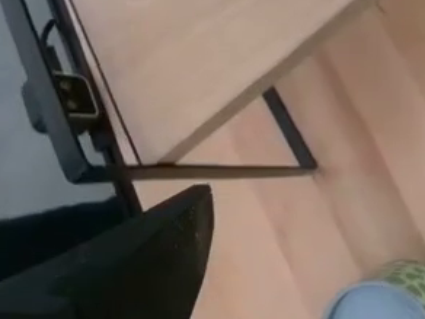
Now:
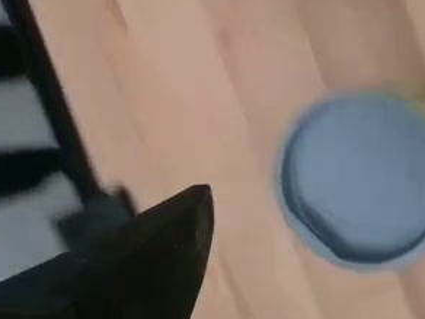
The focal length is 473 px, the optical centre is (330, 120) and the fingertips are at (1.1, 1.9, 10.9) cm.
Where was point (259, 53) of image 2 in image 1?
[307, 243]
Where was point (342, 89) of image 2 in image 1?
[367, 267]
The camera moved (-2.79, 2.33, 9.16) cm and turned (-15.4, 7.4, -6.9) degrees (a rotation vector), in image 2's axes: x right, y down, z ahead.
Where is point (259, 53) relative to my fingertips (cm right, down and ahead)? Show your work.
Same point in image 1: (307, 243)
Lens distortion: small
With the camera's turn undone = (307, 243) rotated by (15.4, -7.4, 6.9) degrees = (240, 107)
Disparity in y = 107 - 53 = 54 px
Pixels from centre = 107 - 120 = -13 px
Depth = (focal length × move down - pixels from centre × move ahead) / disparity = (473 × 2.33 - (-13) × 9.16) / 54 = (1102.09 - (-119.08)) / 54 = 1221.17 / 54 = 22.6 cm
Right of the camera = (x - centre x) × depth / focal length = (259 - 330) × 22.6 / 473 = -3.4 cm
Down from the camera = (y - centre y) × depth / focal length = (53 - 120) × 22.6 / 473 = -3.2 cm
From the fingertips = (right, down, depth) - fingertips = (-3.4, -3.2, 22.6) - (1.1, 1.9, 10.9) = (-4.5, -5.1, 11.7) cm
Between the fingers? no
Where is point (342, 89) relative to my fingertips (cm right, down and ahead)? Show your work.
Same point in image 1: (367, 267)
Lens distortion: small
With the camera's turn undone = (367, 267) rotated by (15.4, -7.4, 6.9) degrees = (296, 135)
Disparity in x = 296 - 342 = -46 px
Pixels from centre = 296 - 330 = -34 px
Depth = (focal length × move right - pixels from centre × move ahead) / disparity = (473 × (-2.79) - (-34) × 9.16) / (-46) = (-1319.67 - (-311.44)) / (-46) = -1008.23 / (-46) = 21.9 cm
Right of the camera = (x - centre x) × depth / focal length = (342 - 330) × 21.9 / 473 = 0.6 cm
Down from the camera = (y - centre y) × depth / focal length = (89 - 120) × 21.9 / 473 = -1.4 cm
From the fingertips = (right, down, depth) - fingertips = (0.6, -1.4, 21.9) - (1.1, 1.9, 10.9) = (-0.5, -3.3, 11.0) cm
Between the fingers? no
